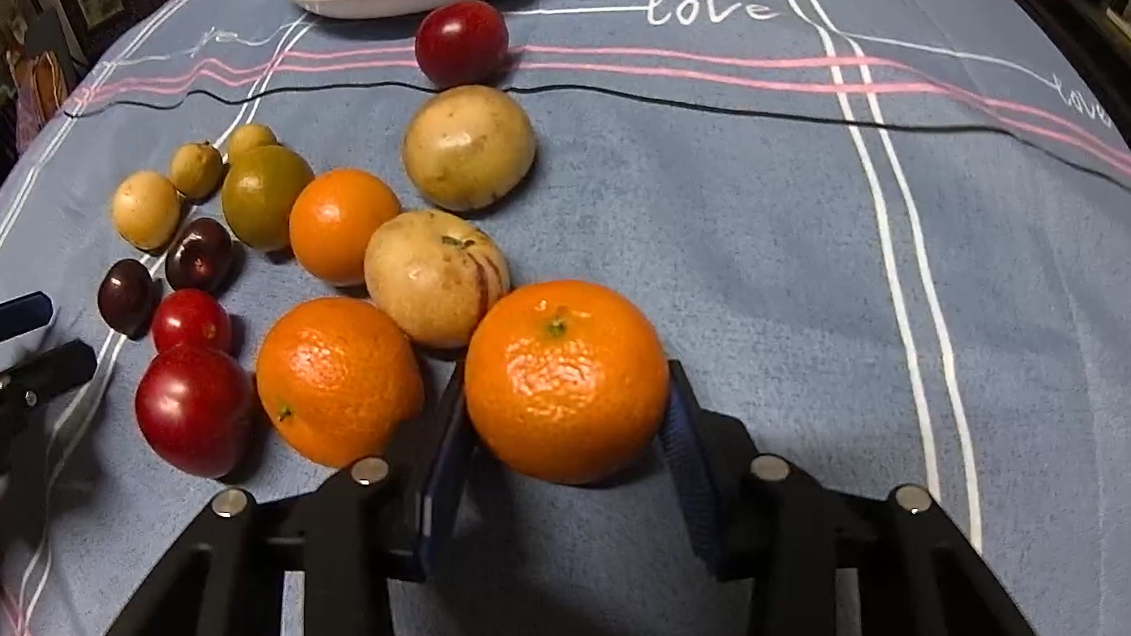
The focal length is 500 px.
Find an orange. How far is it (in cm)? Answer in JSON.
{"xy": [567, 369], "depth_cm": 9.4}
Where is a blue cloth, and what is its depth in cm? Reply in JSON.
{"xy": [958, 303], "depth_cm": 12.5}
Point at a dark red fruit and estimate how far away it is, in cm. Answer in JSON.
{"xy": [463, 36], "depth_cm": 18.9}
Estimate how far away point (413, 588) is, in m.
0.097
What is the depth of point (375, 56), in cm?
23.8
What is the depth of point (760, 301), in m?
0.136
